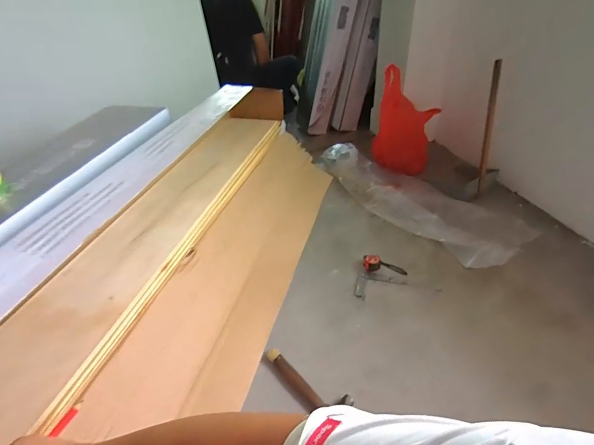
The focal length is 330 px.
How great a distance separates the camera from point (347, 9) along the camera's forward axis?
169.6 centimetres

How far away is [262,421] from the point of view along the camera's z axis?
0.324 meters

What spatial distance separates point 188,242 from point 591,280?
1.166 m

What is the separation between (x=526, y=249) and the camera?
113.4 cm

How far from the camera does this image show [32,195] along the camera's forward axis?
773 mm

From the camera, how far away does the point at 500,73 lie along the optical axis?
1207 mm

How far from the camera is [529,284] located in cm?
110.9

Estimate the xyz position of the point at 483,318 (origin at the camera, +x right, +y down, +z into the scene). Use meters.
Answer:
(0.728, 0.375, 1.249)

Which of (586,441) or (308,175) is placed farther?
(308,175)

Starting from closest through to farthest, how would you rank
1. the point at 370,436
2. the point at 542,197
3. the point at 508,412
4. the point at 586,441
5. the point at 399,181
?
the point at 586,441, the point at 370,436, the point at 508,412, the point at 542,197, the point at 399,181

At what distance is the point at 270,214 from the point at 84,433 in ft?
2.124

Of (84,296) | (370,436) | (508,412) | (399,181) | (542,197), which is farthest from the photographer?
(399,181)

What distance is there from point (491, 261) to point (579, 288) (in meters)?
0.271

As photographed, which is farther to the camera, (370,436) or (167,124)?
(167,124)

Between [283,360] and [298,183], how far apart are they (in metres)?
0.564

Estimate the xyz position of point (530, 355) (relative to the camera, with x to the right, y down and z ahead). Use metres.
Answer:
(0.835, 0.475, 1.130)

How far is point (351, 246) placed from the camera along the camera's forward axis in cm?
153.5

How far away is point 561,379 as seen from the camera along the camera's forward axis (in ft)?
3.442

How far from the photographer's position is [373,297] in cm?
113.7

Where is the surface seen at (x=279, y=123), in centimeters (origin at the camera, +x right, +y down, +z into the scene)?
(-5.6, -34.3, 118.3)

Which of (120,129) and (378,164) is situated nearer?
(120,129)

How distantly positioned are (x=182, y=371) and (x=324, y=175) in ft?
2.573

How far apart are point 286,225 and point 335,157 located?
75.7 cm
